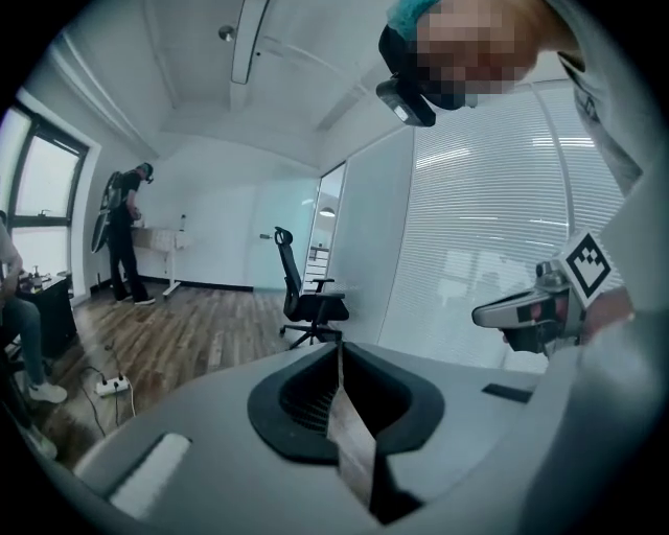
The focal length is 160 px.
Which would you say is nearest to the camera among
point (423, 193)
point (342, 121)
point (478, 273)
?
point (478, 273)

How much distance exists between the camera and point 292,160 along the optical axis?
254.8 cm

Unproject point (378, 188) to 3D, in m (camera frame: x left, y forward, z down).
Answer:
(-0.437, 1.502, -0.795)

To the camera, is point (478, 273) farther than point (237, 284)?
No

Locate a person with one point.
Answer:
(125, 235)

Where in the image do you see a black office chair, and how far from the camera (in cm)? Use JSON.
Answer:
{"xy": [306, 297], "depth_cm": 166.7}

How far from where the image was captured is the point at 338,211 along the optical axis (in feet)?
7.047

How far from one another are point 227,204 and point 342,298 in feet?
7.923

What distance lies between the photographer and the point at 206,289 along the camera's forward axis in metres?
2.209

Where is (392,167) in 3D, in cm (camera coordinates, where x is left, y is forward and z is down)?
(-55.0, 135.7, -96.3)

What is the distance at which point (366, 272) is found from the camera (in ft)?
5.066

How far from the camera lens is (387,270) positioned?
132.9 centimetres

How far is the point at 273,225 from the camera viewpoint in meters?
2.628

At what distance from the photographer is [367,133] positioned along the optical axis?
1676 millimetres

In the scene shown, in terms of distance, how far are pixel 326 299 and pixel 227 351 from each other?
1.005m

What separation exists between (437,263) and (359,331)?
0.999m

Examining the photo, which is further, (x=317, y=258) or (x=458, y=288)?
(x=317, y=258)

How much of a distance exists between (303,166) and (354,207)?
1678 millimetres

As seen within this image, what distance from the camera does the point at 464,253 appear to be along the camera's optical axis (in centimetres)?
81.0

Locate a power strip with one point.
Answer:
[110, 385]
